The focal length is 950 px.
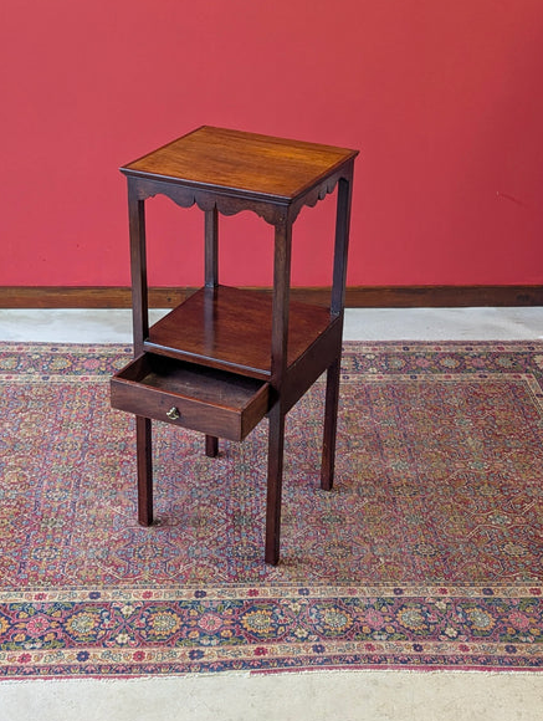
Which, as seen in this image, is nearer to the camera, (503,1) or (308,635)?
(308,635)

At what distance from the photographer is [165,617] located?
2144 mm

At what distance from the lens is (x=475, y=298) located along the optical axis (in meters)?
3.58

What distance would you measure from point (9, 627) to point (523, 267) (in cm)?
231

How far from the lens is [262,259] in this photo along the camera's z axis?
3463 mm

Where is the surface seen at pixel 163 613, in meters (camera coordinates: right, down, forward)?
(-0.24, 0.57, 2.15)

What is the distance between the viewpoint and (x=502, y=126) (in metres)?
3.32

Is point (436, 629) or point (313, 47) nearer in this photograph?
point (436, 629)

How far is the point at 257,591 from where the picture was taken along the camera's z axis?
7.29ft

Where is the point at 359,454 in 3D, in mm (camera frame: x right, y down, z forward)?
(250, 265, 2727)

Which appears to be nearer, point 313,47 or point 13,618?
point 13,618

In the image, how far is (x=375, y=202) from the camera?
3402 millimetres

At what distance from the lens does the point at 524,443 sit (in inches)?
110

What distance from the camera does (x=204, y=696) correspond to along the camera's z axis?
1.96m

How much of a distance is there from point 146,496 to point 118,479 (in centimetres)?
24

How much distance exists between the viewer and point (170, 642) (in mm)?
2084

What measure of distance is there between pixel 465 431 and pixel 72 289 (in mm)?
1526

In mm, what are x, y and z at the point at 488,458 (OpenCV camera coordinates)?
(613, 274, 2727)

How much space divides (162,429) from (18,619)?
0.81 meters

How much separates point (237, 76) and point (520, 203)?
44.0 inches

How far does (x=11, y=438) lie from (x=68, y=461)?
0.21 meters
